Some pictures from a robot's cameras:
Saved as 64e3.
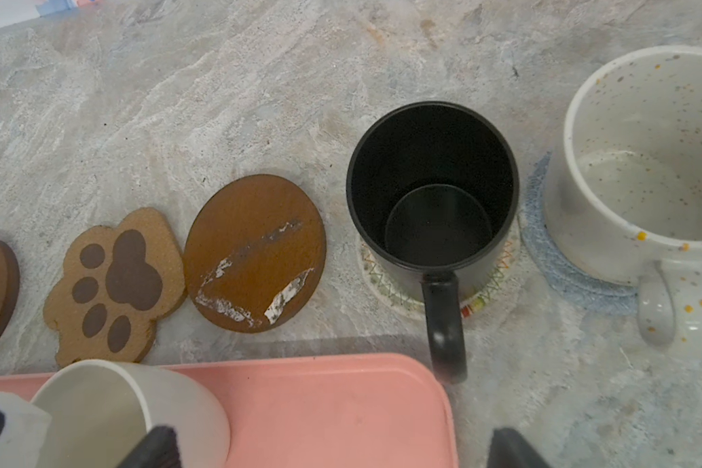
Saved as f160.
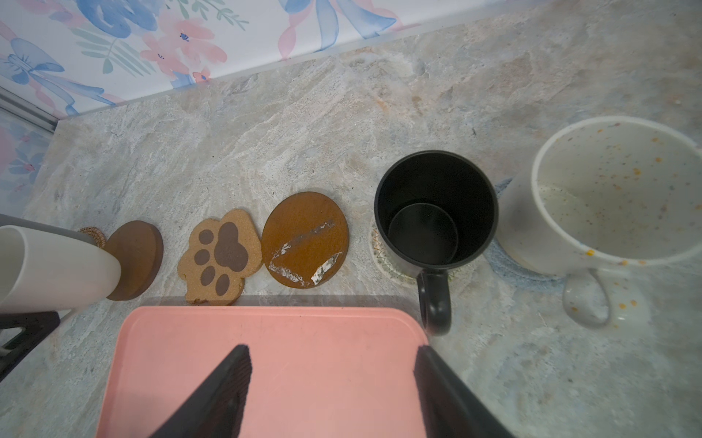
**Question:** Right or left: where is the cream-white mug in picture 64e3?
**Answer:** right

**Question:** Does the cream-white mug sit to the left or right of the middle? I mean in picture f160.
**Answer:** right

